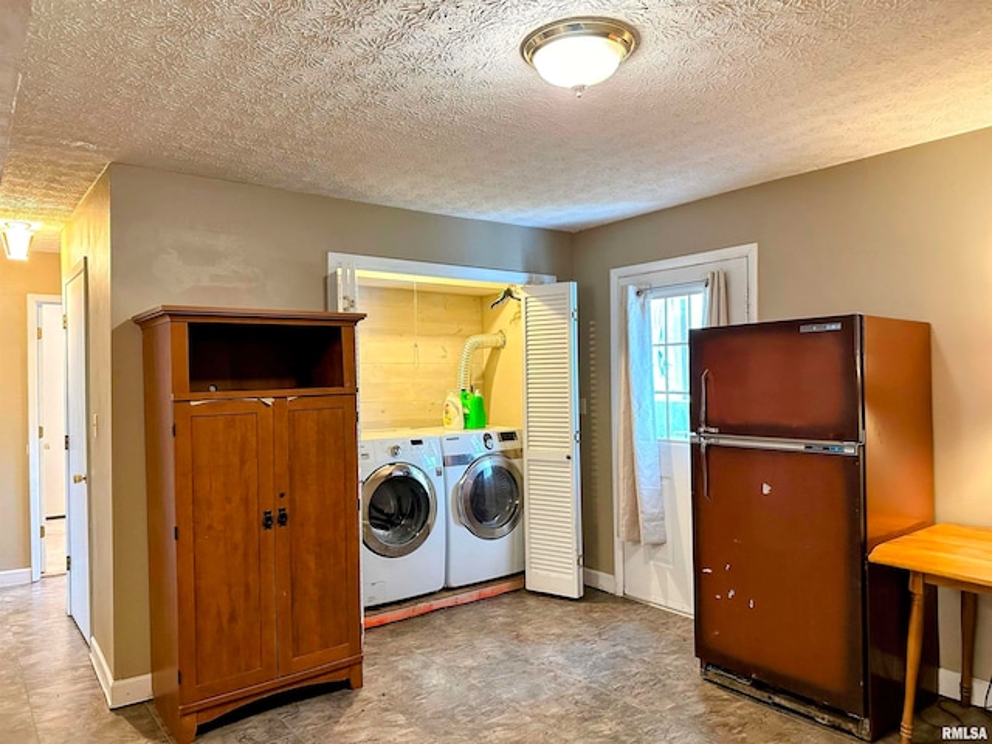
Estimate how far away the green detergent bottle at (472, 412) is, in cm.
487.9
